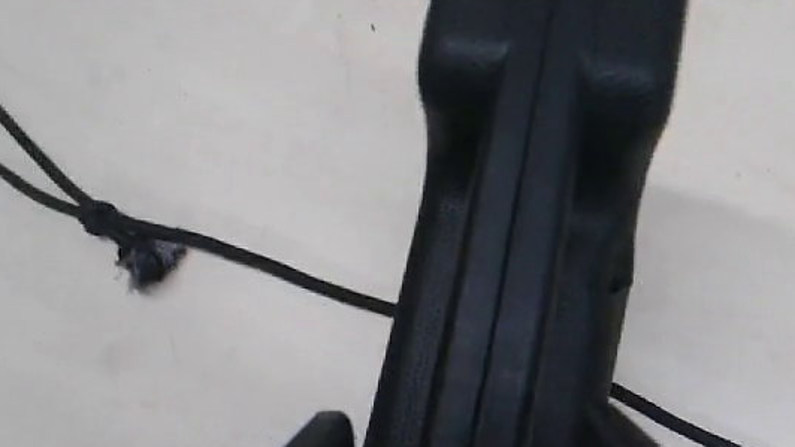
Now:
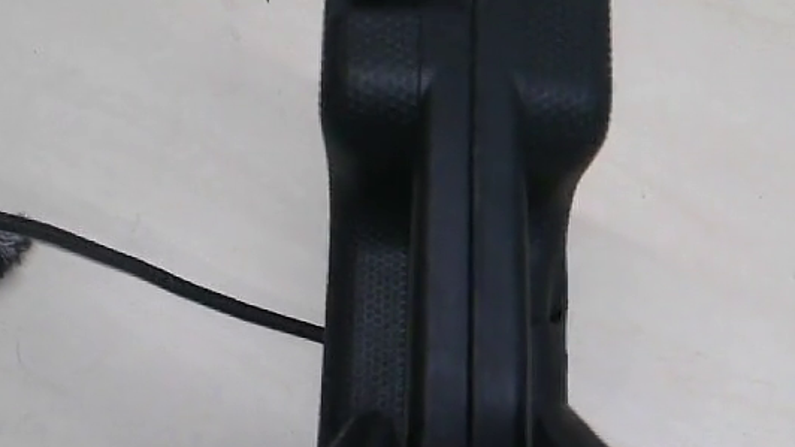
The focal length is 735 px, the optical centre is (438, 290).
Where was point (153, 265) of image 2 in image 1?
[279, 265]
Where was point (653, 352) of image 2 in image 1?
[748, 332]
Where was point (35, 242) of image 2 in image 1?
[190, 250]
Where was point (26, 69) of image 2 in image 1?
[181, 107]
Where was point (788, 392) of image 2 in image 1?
out of view
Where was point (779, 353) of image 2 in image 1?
out of view
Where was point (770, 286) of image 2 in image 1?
out of view
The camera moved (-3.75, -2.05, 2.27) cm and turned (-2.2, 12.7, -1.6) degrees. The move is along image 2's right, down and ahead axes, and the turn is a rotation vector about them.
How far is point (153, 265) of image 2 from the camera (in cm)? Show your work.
In image 1: (279, 265)
Lens distortion: small
With the camera's turn undone = (279, 265) rotated by (2.2, -12.7, 1.6) degrees = (97, 226)
Parallax in x = 97 - 153 = -56 px
Pixels from centre = 97 - 438 = -341 px
Depth = (focal length · move right - pixels from centre · move ahead) / parallax = (735 · (-3.75) - (-341) · 2.27) / (-56) = (-2756.25 - (-774.07)) / (-56) = -1982.18 / (-56) = 35.4 cm
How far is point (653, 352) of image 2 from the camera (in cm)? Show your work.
In image 1: (748, 332)
Lens distortion: small
With the camera's turn undone = (748, 332) rotated by (2.2, -12.7, 1.6) degrees = (569, 308)
Parallax in x = 569 - 653 = -84 px
Pixels from centre = 569 - 438 = 131 px
Depth = (focal length · move right - pixels from centre · move ahead) / parallax = (735 · (-3.75) - 131 · 2.27) / (-84) = (-2756.25 - 297.37) / (-84) = -3053.62 / (-84) = 36.4 cm
